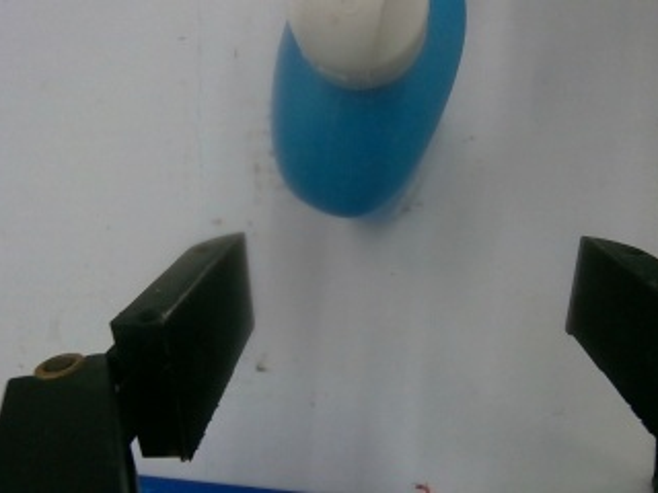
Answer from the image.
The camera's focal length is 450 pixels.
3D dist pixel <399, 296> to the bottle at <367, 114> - 18.6cm
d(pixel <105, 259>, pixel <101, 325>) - 4.7cm
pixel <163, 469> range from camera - 32.3cm
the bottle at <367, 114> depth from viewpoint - 11.7cm
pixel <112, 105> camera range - 31.6cm
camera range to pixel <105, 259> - 32.3cm
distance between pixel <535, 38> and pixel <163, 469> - 38.0cm
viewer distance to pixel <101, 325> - 32.6cm
